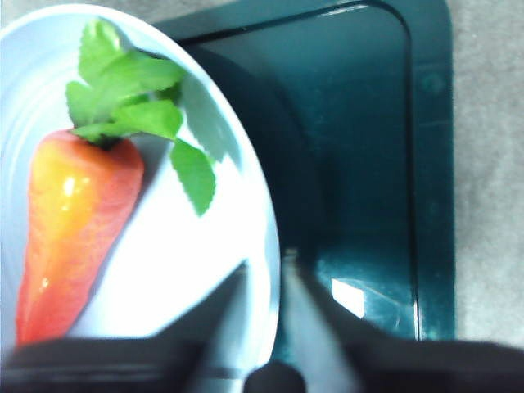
If a printed copy of the photo were rotated by 180 degrees twice, where would the carrot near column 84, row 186 be, left or right?
left
Someone who gets it wrong says the carrot is on which side of the gripper in the camera view, left or right?
right
